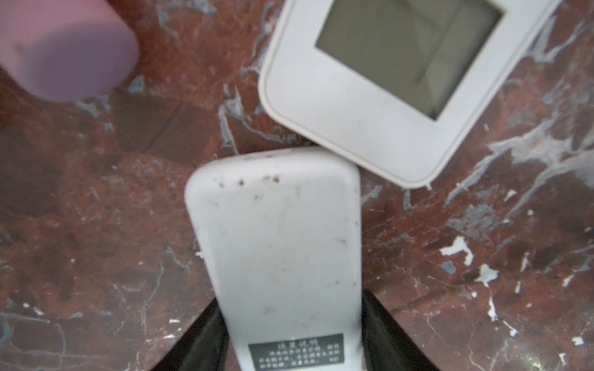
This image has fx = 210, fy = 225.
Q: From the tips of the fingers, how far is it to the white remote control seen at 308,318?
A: Approximately 0.8 inches.
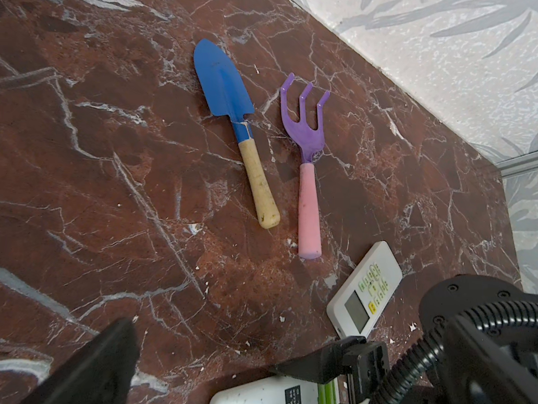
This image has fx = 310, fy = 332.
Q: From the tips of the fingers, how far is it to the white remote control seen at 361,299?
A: Approximately 11.6 inches.
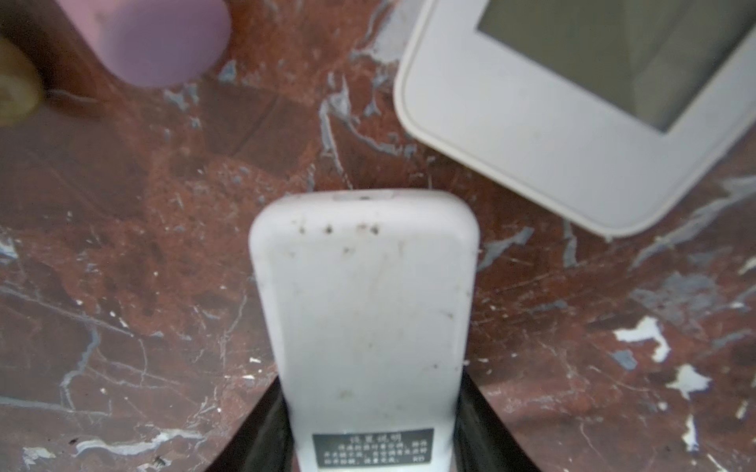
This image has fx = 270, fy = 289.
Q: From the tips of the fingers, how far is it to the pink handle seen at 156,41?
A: Approximately 4.1 inches.
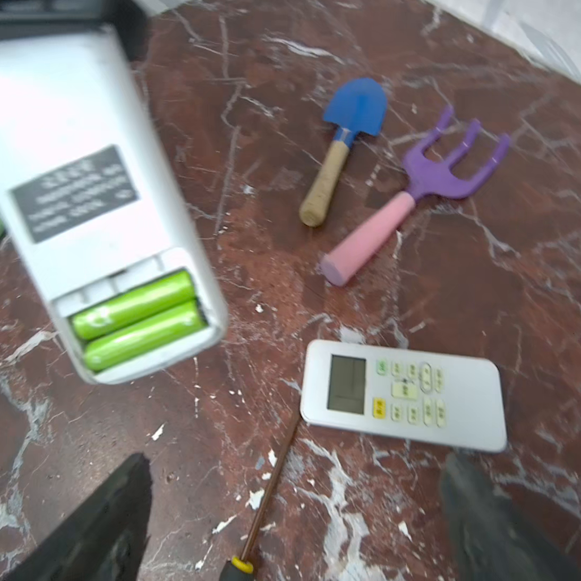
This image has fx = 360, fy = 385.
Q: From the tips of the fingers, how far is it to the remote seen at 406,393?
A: Approximately 6.6 inches.
